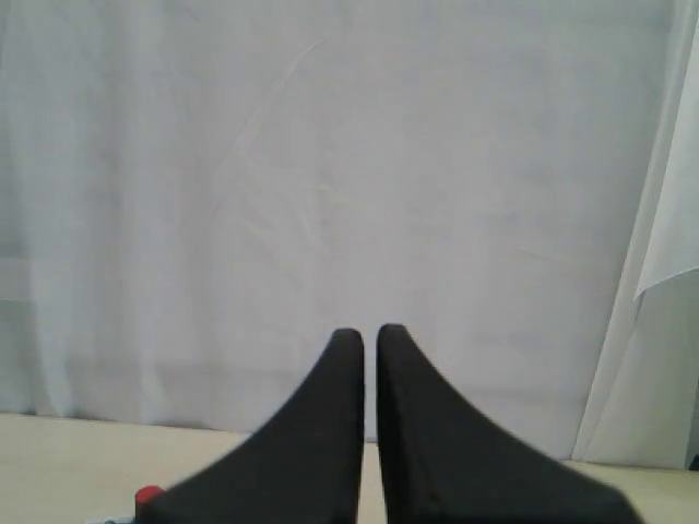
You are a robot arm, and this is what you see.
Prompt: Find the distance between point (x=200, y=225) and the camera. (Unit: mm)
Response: Roughly 869 mm from the viewpoint.

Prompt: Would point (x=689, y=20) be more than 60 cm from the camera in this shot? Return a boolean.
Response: true

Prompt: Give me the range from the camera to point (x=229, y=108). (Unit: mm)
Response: 829 mm, roughly.

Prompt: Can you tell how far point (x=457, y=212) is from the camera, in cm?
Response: Its depth is about 84.1 cm.

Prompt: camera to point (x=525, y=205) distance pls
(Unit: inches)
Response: I'd say 32.8 in.

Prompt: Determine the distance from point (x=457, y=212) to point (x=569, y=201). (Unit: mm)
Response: Roughly 169 mm.

